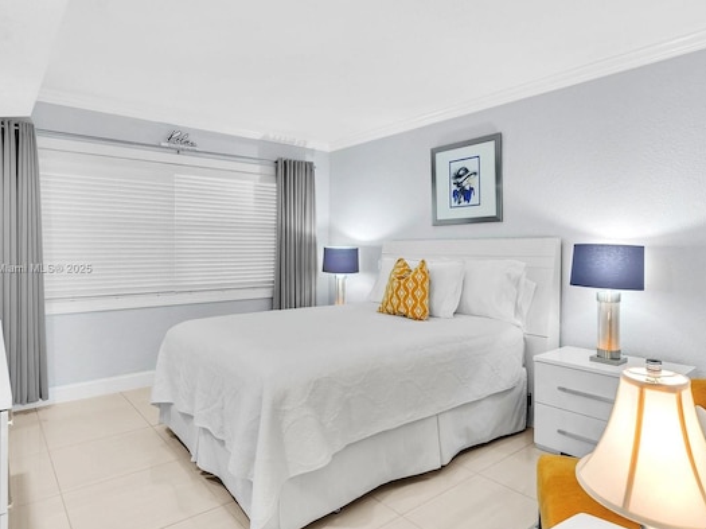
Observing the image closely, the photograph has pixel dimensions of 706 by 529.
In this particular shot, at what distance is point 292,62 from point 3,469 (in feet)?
8.85

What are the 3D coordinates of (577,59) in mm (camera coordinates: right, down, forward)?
(1479, -1345, 2998)

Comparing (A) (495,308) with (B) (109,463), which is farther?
(A) (495,308)

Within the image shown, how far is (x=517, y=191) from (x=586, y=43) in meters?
1.10

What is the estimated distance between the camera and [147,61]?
3.00 metres

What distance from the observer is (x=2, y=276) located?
3.33 meters

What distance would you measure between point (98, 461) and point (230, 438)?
46.5 inches

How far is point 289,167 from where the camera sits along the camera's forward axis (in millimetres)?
4925

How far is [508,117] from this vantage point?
3.57m

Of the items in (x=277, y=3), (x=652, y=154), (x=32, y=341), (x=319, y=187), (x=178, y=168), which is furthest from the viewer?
(x=319, y=187)

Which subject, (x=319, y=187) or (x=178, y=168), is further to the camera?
(x=319, y=187)

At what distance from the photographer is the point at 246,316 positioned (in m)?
3.20

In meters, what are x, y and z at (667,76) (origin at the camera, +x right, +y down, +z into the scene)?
(1.90, -1.14, 2.75)

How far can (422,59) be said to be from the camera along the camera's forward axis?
2996 millimetres

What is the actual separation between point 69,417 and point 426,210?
340 centimetres

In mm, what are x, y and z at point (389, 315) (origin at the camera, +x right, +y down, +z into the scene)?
(275, 386, 3408)

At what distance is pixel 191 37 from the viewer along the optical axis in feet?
8.75

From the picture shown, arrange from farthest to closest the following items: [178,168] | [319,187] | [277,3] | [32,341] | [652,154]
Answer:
[319,187]
[178,168]
[32,341]
[652,154]
[277,3]

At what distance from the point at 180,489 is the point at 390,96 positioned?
314 centimetres

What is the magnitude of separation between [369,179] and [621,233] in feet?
8.45

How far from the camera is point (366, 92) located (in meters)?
3.60

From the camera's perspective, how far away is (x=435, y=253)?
4026mm
